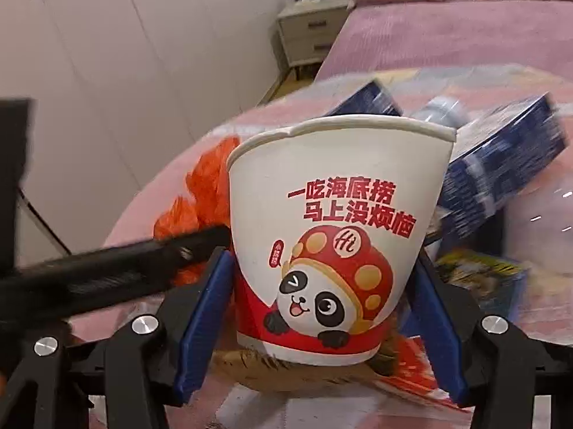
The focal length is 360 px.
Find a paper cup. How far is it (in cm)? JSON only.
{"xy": [333, 201], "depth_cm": 9.8}
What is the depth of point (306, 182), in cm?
10.1
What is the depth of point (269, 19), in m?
2.044
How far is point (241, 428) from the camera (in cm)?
15.7
